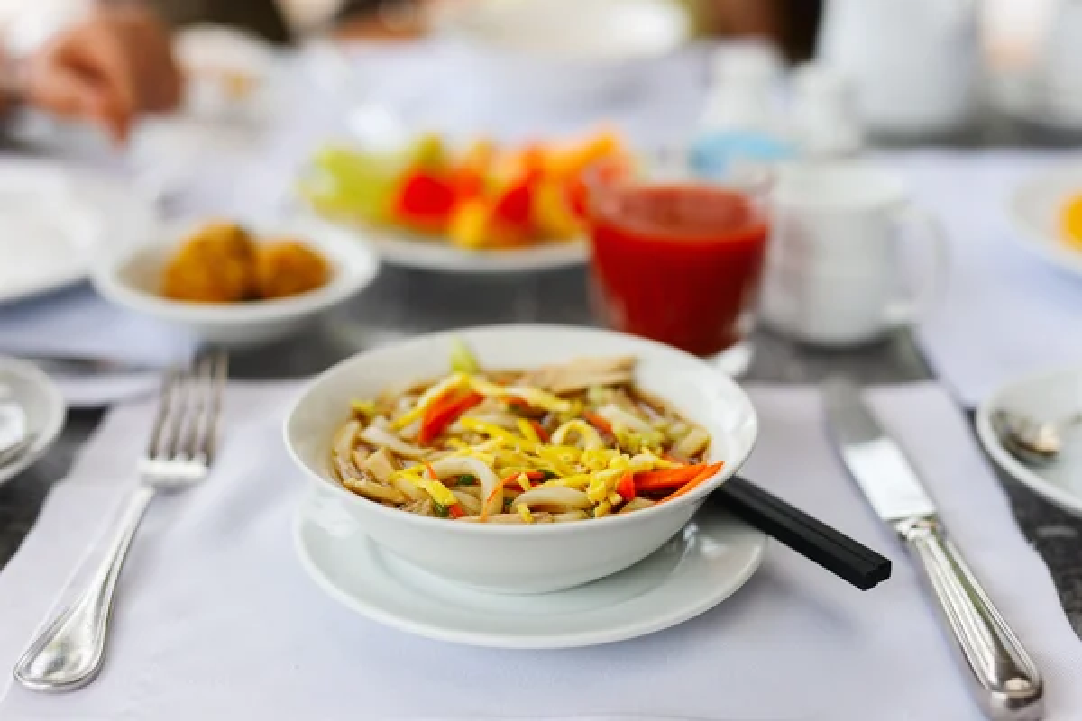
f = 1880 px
Operator: From the camera, how far is the surface at (x=480, y=417)? Give it in cm.
Robot: 66 cm
Operator: Say the depth of the white bowl near (x=513, y=541). Give it in cm.
Robot: 57 cm
Operator: Tell me how far into the scene the drinking glass near (x=678, y=256) sits, measured from the camera. Give it in cm.
Robot: 78 cm
Operator: The surface at (x=119, y=390) and the white saucer near (x=529, y=617): which one is nearer to the camera?
Robot: the white saucer near (x=529, y=617)
